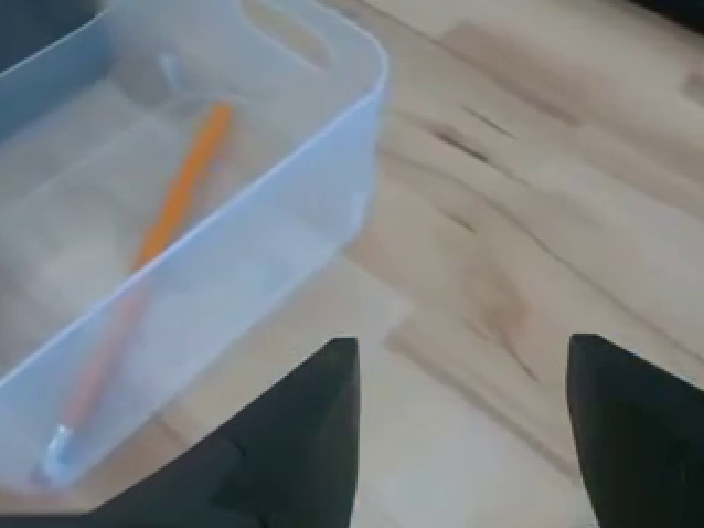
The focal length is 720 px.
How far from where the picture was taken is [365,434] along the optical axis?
0.263 m

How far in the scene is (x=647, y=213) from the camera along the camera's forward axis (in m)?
0.309

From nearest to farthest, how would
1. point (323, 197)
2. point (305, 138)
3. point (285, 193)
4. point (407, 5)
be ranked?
point (285, 193)
point (323, 197)
point (305, 138)
point (407, 5)

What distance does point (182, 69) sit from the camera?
1.161 feet

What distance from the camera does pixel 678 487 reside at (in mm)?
73

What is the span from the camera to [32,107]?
34.1 cm

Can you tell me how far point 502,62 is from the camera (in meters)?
0.364

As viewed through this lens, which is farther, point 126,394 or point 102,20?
point 102,20

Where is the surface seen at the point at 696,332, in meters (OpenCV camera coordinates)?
(0.137, 0.027, 0.278)

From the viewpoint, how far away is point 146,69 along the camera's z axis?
0.356m

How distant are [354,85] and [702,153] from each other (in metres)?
0.171

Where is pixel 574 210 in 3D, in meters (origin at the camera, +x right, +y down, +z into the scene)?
(0.099, -0.024, 0.312)

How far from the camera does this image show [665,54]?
1.190ft

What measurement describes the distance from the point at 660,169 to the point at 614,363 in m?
0.261

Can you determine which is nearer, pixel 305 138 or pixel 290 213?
pixel 290 213

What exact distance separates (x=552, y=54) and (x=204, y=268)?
22.9 centimetres

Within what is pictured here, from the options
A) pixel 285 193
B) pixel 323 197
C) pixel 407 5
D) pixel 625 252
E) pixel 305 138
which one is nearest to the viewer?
pixel 285 193

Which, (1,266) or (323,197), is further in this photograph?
(1,266)

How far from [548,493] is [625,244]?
4.49 inches

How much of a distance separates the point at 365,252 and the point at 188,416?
96mm

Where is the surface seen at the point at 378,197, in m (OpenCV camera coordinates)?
(0.012, -0.030, 0.320)

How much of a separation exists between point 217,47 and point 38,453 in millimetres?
191

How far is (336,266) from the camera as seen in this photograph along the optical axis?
0.303 m
